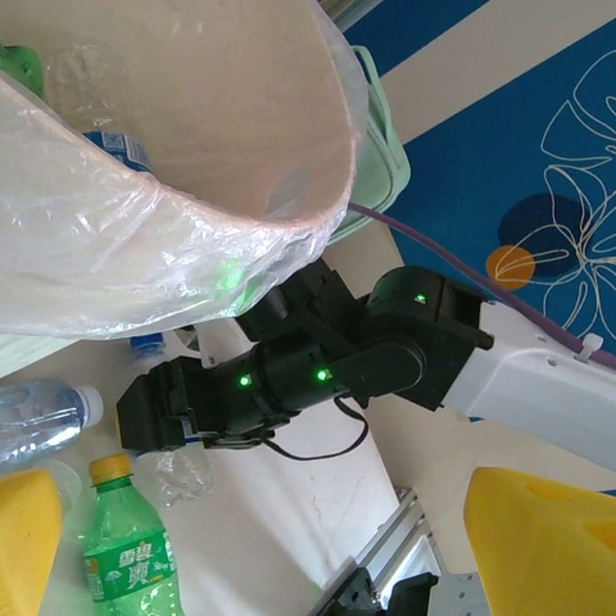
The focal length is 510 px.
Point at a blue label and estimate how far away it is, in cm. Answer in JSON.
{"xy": [117, 144], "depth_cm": 29.0}
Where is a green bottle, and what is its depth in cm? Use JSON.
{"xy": [128, 555], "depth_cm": 34.5}
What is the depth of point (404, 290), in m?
0.30
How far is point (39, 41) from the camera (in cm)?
33.6
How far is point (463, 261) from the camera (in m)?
0.72
